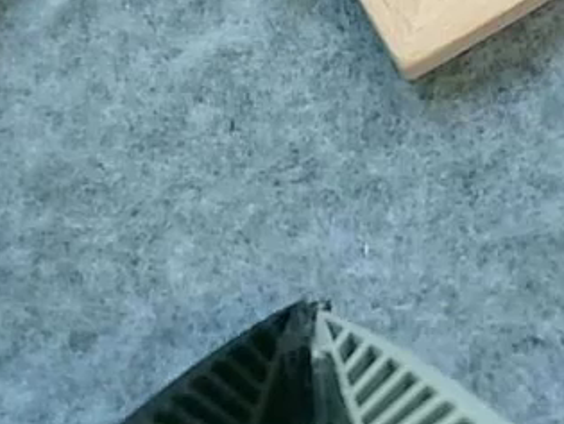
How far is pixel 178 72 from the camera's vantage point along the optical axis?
0.470 ft

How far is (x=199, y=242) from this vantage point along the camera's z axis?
0.460ft

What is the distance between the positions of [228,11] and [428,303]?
61mm

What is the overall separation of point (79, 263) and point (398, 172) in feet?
0.19

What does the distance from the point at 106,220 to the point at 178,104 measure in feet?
0.08

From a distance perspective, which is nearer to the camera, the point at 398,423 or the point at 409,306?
the point at 398,423

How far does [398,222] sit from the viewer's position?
13.1 centimetres

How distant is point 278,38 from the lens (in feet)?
0.46

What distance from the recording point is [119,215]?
145 millimetres

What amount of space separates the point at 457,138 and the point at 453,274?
0.02 meters

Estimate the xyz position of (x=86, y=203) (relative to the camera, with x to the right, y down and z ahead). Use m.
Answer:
(-0.034, -0.002, 0.146)

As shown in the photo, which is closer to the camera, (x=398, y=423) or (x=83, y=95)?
(x=398, y=423)

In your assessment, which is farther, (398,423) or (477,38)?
(477,38)

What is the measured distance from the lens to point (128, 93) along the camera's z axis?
146mm

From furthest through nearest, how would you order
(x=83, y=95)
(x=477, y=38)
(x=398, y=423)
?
(x=83, y=95)
(x=477, y=38)
(x=398, y=423)

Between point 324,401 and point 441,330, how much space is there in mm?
27

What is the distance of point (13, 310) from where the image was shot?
0.488 feet

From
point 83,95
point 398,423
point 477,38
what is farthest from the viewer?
point 83,95

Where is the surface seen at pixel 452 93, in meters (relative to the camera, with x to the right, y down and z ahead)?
(0.028, -0.019, 0.131)

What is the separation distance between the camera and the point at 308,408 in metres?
0.12

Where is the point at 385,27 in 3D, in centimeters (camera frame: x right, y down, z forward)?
(1.6, -2.9, 12.6)

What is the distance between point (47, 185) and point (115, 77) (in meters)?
0.02

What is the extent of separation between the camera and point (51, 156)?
14.9 centimetres
